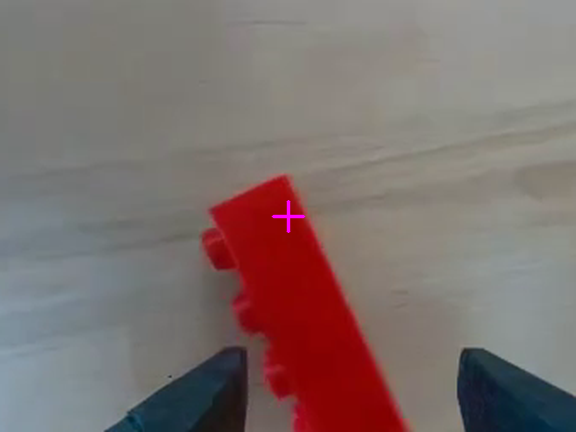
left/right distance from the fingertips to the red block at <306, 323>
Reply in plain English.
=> Roughly 0.011 metres to the left for the red block at <306, 323>.
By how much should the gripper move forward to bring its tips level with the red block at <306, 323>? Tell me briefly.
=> Approximately 0.018 metres.
